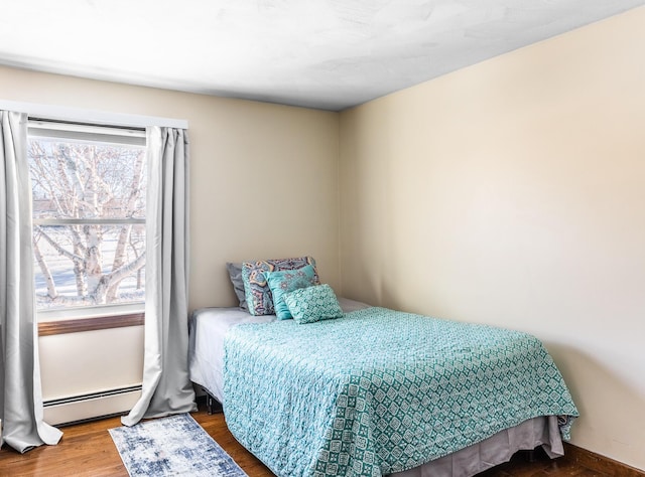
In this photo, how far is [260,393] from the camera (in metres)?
2.67

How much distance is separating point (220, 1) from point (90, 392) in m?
2.71

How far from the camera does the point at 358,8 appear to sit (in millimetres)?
2381

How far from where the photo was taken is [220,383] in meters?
3.24

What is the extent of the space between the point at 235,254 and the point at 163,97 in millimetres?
1324

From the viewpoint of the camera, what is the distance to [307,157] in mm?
4375

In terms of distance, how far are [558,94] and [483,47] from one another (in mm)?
520

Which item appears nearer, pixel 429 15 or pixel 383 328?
pixel 429 15

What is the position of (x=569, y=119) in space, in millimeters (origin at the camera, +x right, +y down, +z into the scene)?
(1390, -671, 2771)

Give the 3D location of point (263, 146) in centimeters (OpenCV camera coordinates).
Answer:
(-49, -77, 414)

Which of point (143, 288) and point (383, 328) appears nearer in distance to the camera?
point (383, 328)

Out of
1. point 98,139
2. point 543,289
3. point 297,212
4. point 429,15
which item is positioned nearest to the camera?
point 429,15

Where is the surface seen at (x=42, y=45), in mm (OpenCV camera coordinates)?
(-1593, -1099, 2809)

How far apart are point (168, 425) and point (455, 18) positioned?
306cm

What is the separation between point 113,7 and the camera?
7.64ft

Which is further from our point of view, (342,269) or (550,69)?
(342,269)

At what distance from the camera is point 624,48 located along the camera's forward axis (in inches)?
99.0

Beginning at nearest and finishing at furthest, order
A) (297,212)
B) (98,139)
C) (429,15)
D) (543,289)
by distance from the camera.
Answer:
(429,15) → (543,289) → (98,139) → (297,212)

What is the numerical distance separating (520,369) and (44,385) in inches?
118

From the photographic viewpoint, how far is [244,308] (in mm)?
3775

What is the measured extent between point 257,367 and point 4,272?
1.73 metres

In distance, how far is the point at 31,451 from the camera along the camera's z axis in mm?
3002

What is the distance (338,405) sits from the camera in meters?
2.07
